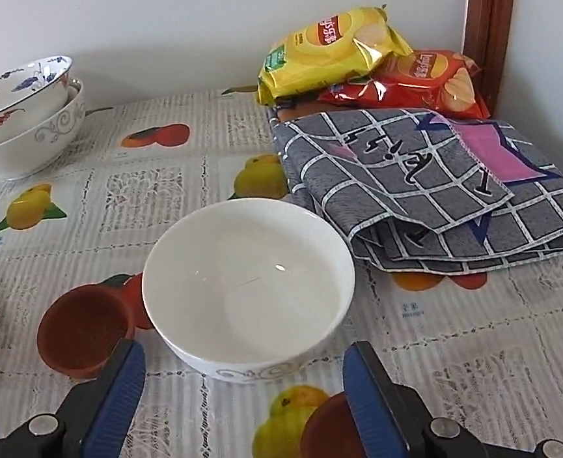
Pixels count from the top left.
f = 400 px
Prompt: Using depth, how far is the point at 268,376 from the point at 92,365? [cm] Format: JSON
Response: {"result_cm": 12.2}

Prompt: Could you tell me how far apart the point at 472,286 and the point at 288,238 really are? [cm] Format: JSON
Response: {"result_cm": 15.1}

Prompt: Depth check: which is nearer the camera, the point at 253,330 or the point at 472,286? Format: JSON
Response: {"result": "point at 253,330"}

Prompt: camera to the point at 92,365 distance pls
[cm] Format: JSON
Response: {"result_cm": 23.1}

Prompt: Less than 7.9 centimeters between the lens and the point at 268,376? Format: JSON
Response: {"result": false}

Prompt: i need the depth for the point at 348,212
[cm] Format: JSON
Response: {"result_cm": 25.9}

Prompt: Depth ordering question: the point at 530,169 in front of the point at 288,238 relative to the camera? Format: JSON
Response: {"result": false}

